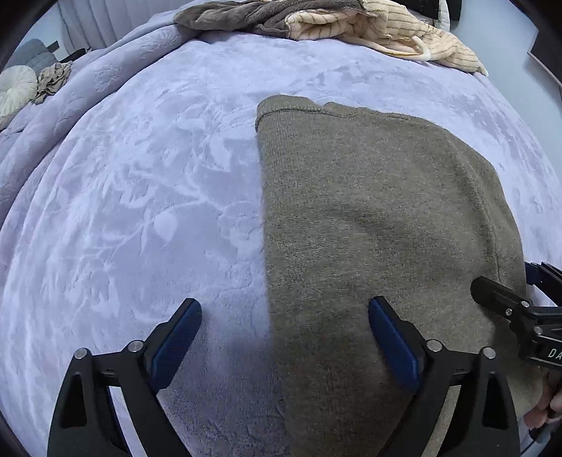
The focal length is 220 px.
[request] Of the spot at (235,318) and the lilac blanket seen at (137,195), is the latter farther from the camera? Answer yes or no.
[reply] yes
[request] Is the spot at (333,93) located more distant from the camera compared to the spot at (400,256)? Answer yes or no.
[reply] yes
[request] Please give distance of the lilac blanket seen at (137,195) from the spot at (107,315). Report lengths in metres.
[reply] approximately 0.101 meters
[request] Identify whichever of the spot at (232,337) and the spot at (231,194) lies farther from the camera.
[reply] the spot at (231,194)
